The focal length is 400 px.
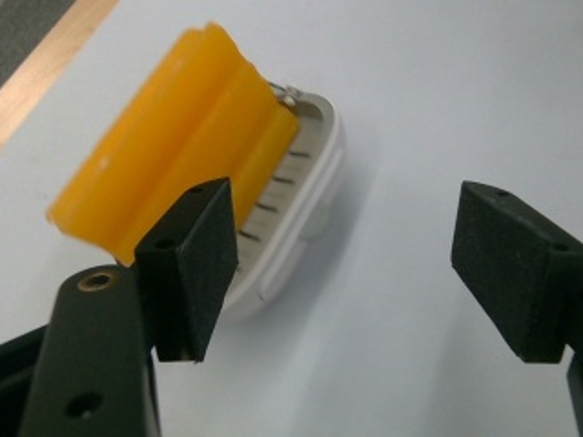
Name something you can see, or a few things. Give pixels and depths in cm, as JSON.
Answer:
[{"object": "orange block", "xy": [179, 128], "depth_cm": 17.3}, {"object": "white dish", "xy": [316, 173], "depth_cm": 18.8}]

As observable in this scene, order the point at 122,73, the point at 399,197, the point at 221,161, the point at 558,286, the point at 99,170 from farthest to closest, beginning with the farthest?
the point at 122,73
the point at 399,197
the point at 221,161
the point at 99,170
the point at 558,286

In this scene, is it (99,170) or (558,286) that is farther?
(99,170)

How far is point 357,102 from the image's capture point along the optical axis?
25.8cm

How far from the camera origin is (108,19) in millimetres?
321

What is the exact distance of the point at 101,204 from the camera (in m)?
0.158

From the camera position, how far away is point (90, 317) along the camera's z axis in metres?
0.067

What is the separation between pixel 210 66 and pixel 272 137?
0.148 feet

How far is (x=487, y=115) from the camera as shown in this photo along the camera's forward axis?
0.242 m

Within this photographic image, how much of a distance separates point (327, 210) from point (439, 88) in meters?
0.129

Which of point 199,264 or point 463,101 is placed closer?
point 199,264

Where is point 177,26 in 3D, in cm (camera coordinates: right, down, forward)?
(-8.6, -14.6, 30.6)

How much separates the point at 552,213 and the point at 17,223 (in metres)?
0.328

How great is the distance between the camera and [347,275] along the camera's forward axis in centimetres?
22.0

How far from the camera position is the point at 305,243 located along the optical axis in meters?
0.188

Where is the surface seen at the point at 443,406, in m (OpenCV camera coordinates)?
(0.076, 0.095, 0.193)

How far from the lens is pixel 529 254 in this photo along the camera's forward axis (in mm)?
79
